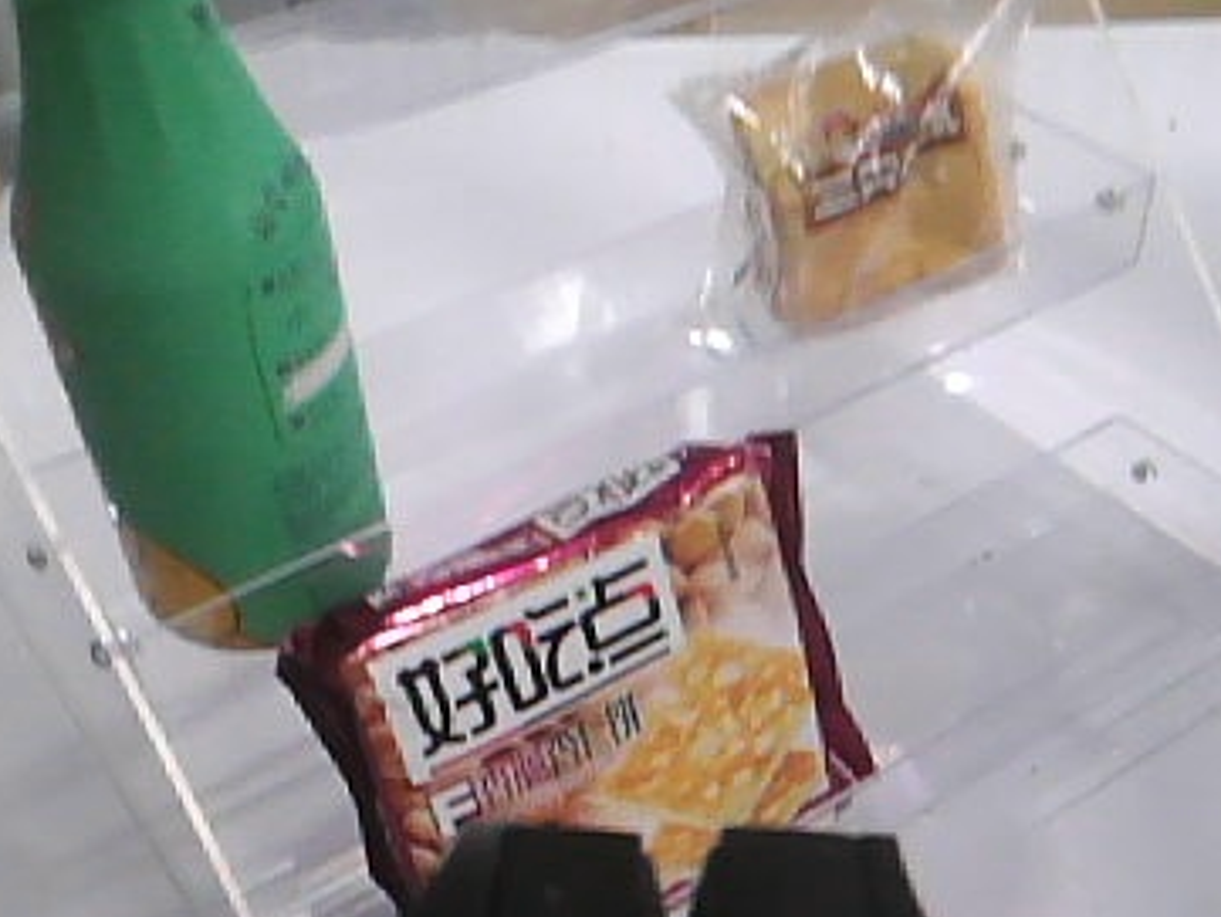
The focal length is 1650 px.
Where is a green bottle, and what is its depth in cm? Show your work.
Pixel: (174, 238)
Endpoints: (20, 261), (316, 187)
Span in the image = √((316 - 20)² + (261 - 187)²) = 305 px
Physical span ≈ 6.3 cm
Distance from the camera = focal length × physical span / span in the image = 1650 × 6.3 / 305 = 34.1 cm
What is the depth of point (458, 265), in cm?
73.6
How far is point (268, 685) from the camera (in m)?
0.550
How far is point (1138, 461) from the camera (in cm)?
60.8
